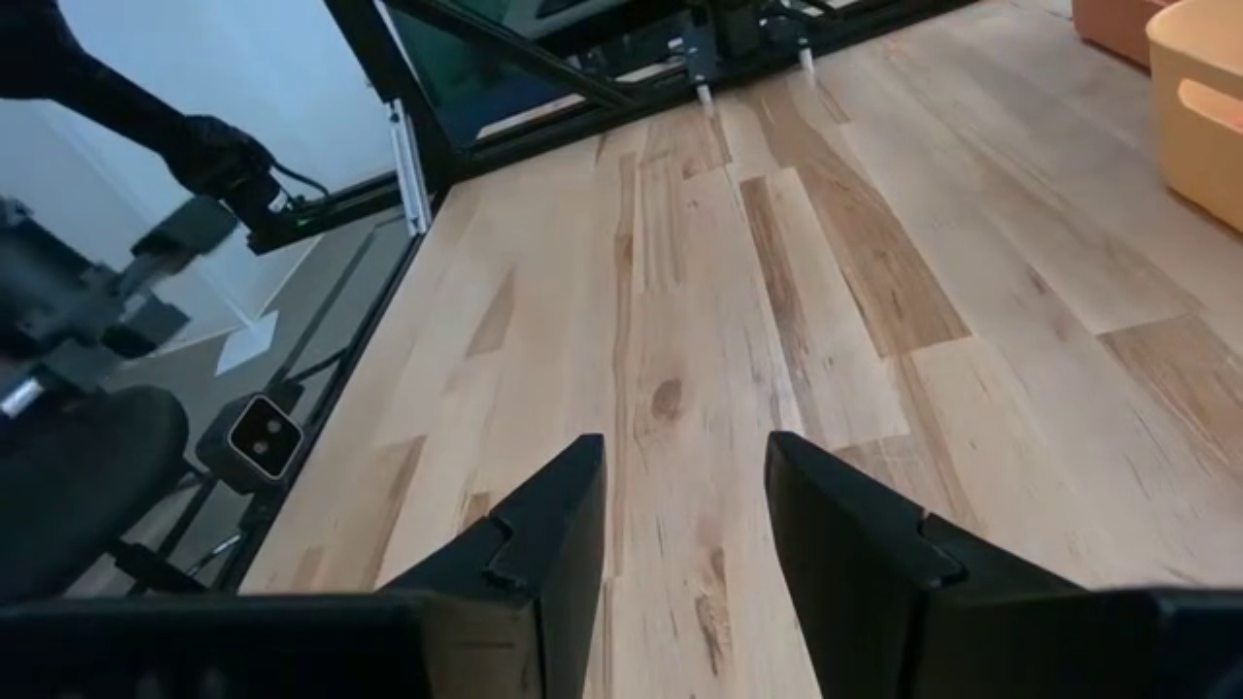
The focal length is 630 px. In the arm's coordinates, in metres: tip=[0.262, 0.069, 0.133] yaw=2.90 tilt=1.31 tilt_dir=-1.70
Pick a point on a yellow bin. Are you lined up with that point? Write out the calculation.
Yellow bin: at (1189, 134)
Spot straight below the gripper: below the picture
Error right in the picture ~ 0.225 m
Error up in the picture ~ 0.216 m
Picture right, in the arm's axes = (cos(yaw), sin(yaw)) = (cos(2.90), sin(2.90)) = (-0.971, 0.239)
Picture up, in the arm's axes = (-sin(yaw), cos(yaw)) = (-0.239, -0.971)
Move = error right * picture right + error up * picture up = 0.225 * (-0.971, 0.239) + 0.216 * (-0.239, -0.971) = (-0.270, -0.156) m
Target = tip + move = (0.262, 0.069) + (-0.270, -0.156) = (-0.008, -0.087) m
Length of the move = sqrt((-0.270)**2 + (-0.156)**2) = 0.312 m
Lined up (within 0.02 m)? 0.312 >= 0.02, so no
